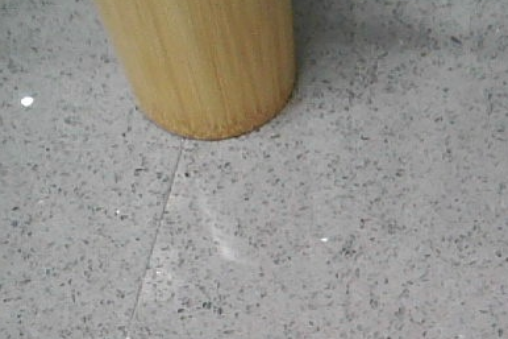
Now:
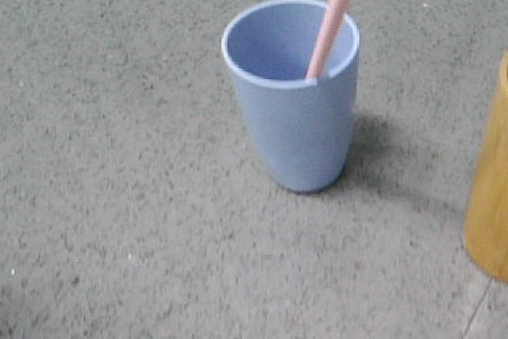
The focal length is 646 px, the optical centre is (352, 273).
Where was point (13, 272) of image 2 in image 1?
out of view
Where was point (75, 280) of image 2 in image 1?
out of view
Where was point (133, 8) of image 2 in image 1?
out of view
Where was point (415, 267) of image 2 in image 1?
[78, 150]
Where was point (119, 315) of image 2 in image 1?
out of view
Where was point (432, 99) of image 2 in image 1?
out of view
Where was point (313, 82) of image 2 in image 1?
out of view
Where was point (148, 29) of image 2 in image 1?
out of view
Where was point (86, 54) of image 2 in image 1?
out of view
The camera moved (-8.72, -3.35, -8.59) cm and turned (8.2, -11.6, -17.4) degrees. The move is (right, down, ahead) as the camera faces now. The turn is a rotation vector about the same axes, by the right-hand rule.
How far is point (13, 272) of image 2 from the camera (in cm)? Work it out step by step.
Match in image 1: out of view, so can't triangulate
Depth by eye ≈ 41.1 cm
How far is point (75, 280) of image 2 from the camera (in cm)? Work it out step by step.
Match in image 1: out of view, so can't triangulate
Depth by eye ≈ 40.7 cm
